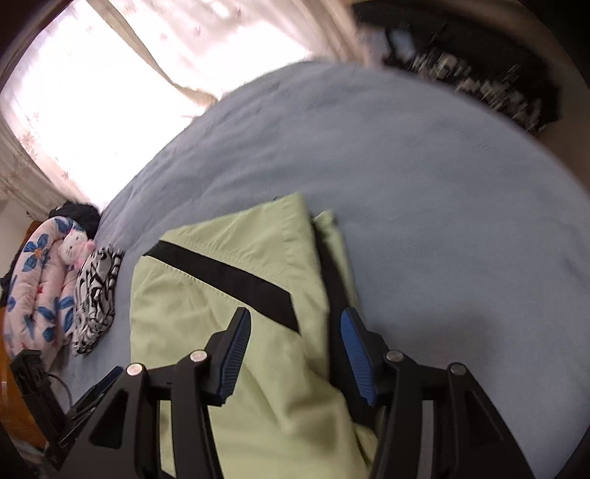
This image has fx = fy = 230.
(1) depth of the spot at (319, 125)
(1) 16.2 centimetres
(2) 33.7 centimetres
Solution: 2
(2) depth of the spot at (160, 136)
(1) 45.7 centimetres
(2) 89.4 centimetres
(3) 23.3 centimetres
Solution: 2
(3) depth of the spot at (384, 301)
(1) 16.8 centimetres
(2) 3.7 centimetres
(3) 1.7 centimetres
(4) 7.9 centimetres
Solution: 1
